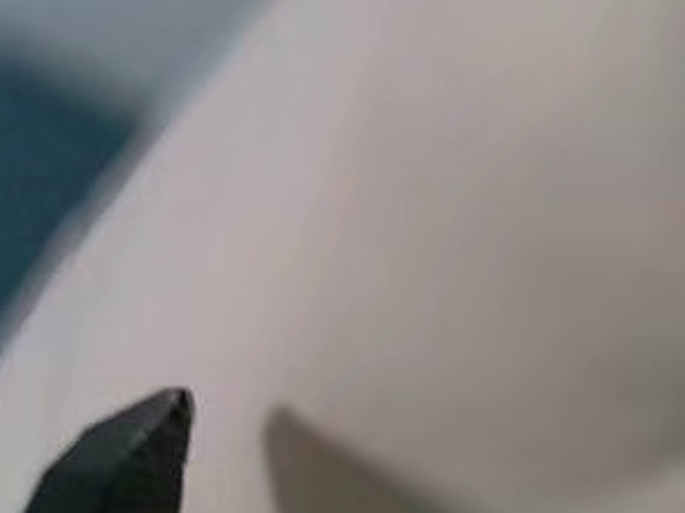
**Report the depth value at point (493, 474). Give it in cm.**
Its depth is about 11.2 cm.

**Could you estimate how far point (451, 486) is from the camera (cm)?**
Somewhere near 11.5 cm.

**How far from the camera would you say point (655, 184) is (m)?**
About 0.102 m from the camera.

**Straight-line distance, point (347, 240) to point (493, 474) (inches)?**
About 1.3 in.

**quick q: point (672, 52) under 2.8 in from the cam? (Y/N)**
N.

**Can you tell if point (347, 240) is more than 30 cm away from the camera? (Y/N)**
N.

